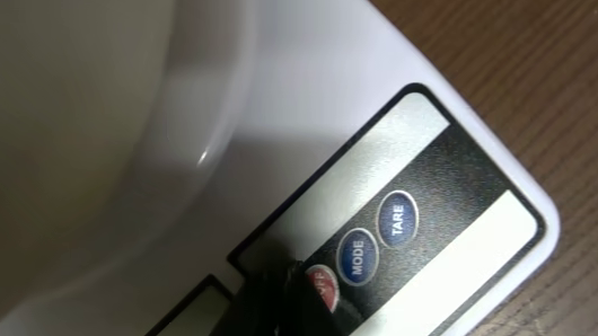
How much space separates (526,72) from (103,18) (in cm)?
12.6

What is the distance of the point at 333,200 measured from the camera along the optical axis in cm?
9.6

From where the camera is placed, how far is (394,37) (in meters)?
0.10

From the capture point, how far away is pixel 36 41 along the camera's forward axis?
97 millimetres

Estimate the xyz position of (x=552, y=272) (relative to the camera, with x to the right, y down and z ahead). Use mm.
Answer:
(78, 32, 116)

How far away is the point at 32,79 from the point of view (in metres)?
0.10

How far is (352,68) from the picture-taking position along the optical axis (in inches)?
3.73

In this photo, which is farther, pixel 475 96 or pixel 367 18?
pixel 475 96

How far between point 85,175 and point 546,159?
5.32 inches

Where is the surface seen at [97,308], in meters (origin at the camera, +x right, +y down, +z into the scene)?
(-0.053, 0.037, 0.094)

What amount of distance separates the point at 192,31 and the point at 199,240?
0.05m

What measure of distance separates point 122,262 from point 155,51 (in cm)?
5.5

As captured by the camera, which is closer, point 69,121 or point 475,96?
point 69,121

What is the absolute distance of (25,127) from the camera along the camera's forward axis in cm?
9.7

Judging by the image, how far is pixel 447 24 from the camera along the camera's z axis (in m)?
0.12

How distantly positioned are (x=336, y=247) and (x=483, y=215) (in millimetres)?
40

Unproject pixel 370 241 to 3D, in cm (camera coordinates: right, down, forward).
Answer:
(1.9, 1.9, 9.8)

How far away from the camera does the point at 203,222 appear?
94 millimetres

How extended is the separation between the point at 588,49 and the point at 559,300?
0.256 ft

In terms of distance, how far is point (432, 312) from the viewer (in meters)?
0.10
